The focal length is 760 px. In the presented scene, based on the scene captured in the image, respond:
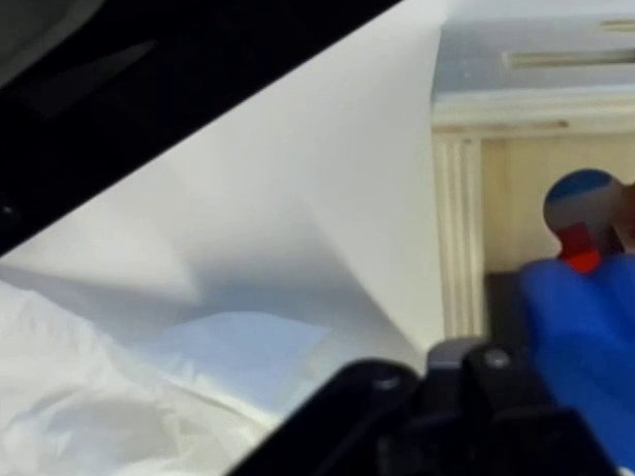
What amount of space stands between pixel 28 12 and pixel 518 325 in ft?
0.35

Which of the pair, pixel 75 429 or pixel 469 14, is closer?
pixel 469 14

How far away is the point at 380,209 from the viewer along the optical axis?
32.0 centimetres

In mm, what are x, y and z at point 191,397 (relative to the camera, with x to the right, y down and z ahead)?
(-49, 64, 319)

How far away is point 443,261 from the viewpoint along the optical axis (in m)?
0.17

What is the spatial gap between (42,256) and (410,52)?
17.9cm

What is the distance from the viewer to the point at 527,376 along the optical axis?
11.7 cm

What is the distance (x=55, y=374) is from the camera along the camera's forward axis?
0.37m

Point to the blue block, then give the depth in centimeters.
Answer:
(630, 381), 13.8 centimeters

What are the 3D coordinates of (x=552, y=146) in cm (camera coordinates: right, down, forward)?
(5.1, -2.0, 16.1)

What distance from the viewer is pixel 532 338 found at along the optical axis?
0.475 ft

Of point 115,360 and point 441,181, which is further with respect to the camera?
point 115,360

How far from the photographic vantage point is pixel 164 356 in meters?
0.31

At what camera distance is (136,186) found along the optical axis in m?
0.33

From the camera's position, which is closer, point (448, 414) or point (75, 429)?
point (448, 414)

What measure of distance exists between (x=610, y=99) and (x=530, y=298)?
0.04 m

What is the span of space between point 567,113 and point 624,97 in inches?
0.48

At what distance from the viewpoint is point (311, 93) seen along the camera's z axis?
307mm
